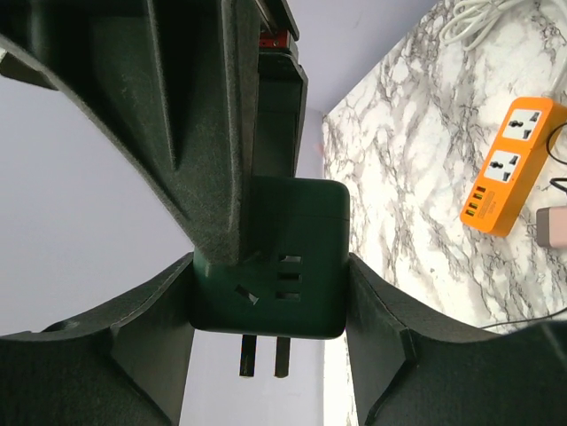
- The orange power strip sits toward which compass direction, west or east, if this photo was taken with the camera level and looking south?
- west
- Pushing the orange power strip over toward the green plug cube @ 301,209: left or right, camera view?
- left
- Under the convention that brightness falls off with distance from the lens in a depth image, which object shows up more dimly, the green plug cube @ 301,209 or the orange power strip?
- the orange power strip
